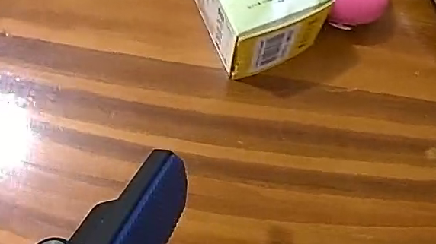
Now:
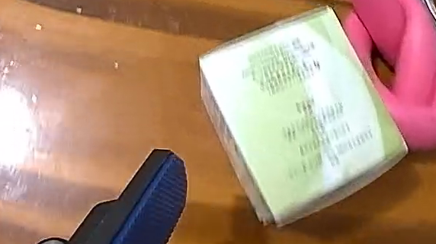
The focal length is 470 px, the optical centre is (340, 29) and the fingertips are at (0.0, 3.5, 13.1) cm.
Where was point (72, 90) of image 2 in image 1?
out of view
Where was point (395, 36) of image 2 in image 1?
out of view
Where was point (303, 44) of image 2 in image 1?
out of view
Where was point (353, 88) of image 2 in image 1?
out of view
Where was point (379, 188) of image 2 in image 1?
[325, 60]
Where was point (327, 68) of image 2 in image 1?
out of view
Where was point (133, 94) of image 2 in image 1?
out of view
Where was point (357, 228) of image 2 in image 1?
[307, 89]
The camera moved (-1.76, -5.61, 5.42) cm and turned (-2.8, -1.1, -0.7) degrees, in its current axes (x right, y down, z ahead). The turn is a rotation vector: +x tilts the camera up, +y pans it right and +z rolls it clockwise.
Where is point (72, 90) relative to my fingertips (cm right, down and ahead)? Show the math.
Same point in image 1: out of view, so can't triangulate
Depth by eye ≈ 15.3 cm
Right of the camera ≈ -9.9 cm
Down from the camera ≈ 2.3 cm
Offset = (right, down, depth) − fingertips = (-9.9, 2.3, 15.3) − (0.0, 3.5, 13.1) = (-9.9, -1.2, 2.2) cm
Would closing now pinch that exact spot? no
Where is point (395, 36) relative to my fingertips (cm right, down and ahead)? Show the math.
Same point in image 1: out of view, so can't triangulate
Depth by eye ≈ 17.3 cm
Right of the camera = (x − centre x) × depth / focal length = (395 − 340) × 17.3 / 470 = 2.0 cm
Down from the camera = (y − centre y) × depth / focal length = (36 − 29) × 17.3 / 470 = 0.3 cm
Offset = (right, down, depth) − fingertips = (2.0, 0.3, 17.3) − (0.0, 3.5, 13.1) = (2.0, -3.2, 4.2) cm
Would closing now pinch that exact spot? no
